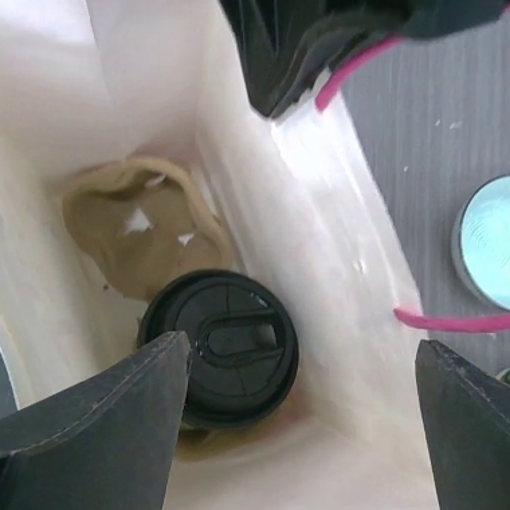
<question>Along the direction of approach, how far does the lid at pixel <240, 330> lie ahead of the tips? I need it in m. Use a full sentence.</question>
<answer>Along the gripper's pointing direction, the lid at pixel <240, 330> lies ahead of the fingertips by 0.086 metres.</answer>
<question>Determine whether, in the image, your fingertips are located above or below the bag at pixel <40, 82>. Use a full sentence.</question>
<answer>The fingertips appear below the bag at pixel <40, 82> in the image.</answer>
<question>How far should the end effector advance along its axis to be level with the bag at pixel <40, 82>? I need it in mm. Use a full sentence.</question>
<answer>The forward distance from the fingertips along the tool axis to the bag at pixel <40, 82> is 141 millimetres.</answer>
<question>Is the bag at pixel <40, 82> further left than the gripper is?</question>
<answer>yes</answer>
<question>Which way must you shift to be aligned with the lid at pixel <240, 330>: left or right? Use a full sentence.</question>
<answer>With respect to the fingers, the lid at pixel <240, 330> is located on the left.</answer>
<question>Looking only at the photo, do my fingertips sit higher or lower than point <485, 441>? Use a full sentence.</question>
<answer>The fingertips are higher in the photo.</answer>
